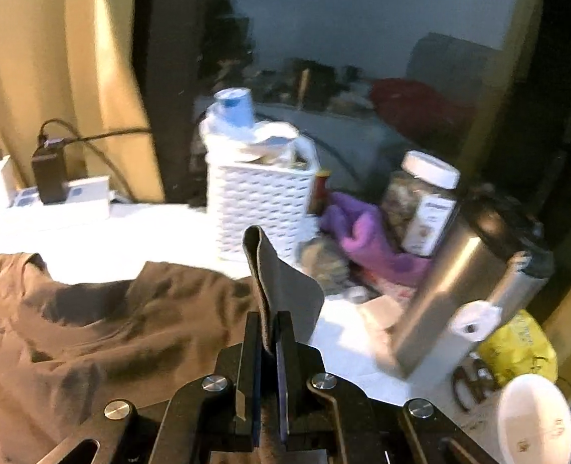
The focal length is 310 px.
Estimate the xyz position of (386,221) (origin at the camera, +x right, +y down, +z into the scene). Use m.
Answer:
(0.103, -0.011, 0.304)

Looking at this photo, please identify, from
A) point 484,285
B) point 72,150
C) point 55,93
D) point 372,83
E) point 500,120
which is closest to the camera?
point 484,285

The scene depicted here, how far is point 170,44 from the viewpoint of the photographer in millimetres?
289

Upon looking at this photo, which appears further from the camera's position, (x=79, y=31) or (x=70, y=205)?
(x=70, y=205)

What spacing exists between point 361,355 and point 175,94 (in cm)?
34.6

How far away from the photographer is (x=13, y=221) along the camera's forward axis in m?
0.27

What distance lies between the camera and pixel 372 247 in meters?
0.29

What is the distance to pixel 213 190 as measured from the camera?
0.28m

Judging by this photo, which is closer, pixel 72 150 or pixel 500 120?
pixel 72 150

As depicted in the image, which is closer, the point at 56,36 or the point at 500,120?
the point at 56,36

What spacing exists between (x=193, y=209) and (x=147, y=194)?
0.212ft

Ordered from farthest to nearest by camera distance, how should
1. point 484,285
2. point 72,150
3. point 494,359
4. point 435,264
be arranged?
point 72,150 > point 494,359 > point 435,264 > point 484,285

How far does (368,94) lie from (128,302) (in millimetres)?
405

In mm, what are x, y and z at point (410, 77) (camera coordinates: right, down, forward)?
(197, -239, 409)

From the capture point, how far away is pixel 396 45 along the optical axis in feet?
1.22

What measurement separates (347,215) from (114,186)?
29.4cm

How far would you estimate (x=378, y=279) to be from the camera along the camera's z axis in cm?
31.7

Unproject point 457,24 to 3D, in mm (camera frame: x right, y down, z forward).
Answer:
(286, -339, 358)

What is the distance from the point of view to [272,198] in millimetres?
278

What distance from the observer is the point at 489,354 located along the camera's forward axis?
0.802 feet

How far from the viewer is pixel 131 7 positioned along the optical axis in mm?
209

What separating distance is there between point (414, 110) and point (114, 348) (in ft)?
1.68

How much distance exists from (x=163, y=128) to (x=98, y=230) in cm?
14.8
